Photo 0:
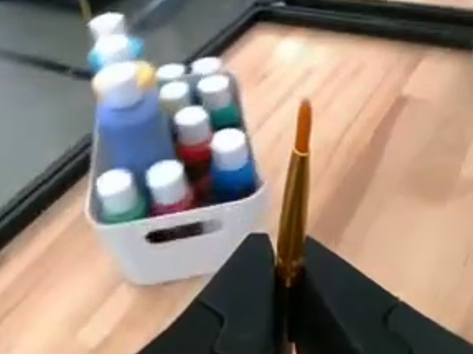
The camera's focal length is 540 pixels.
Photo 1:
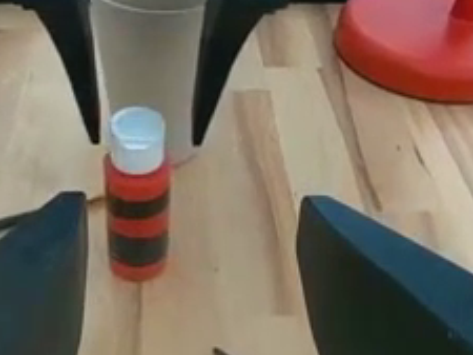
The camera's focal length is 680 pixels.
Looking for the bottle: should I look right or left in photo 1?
left
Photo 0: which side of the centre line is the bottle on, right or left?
left
